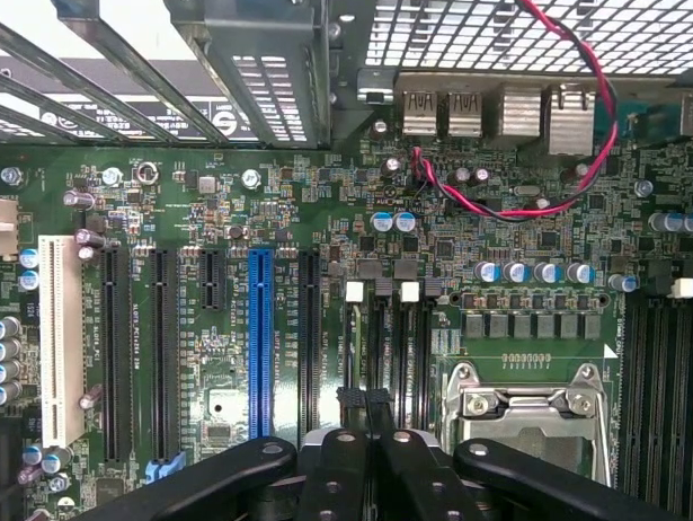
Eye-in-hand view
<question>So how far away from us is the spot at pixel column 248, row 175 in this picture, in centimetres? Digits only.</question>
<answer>19.0</answer>
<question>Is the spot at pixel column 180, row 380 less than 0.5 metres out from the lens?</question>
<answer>Yes</answer>
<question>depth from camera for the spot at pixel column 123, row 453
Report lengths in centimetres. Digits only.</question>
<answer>18.7</answer>
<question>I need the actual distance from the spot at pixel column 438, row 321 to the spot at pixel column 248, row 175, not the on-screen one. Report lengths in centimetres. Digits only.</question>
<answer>10.4</answer>
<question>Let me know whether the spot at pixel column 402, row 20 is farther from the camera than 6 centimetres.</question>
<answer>Yes</answer>
